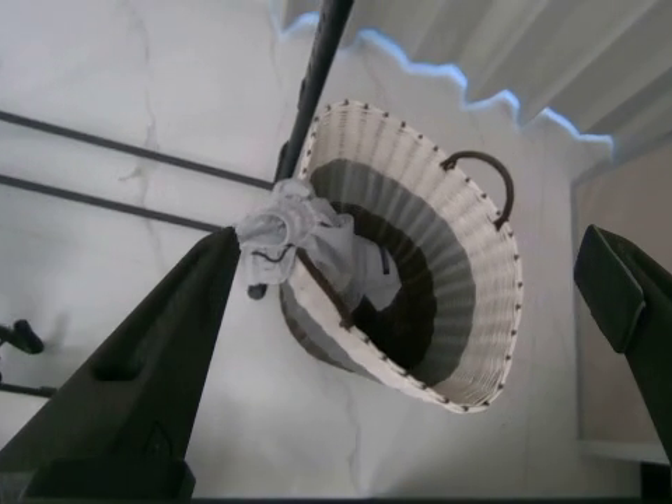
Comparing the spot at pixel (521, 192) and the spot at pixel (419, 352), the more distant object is the spot at pixel (521, 192).
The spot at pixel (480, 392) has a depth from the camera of sixty-nine centimetres.
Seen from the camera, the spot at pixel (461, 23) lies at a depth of one hundred twenty centimetres.
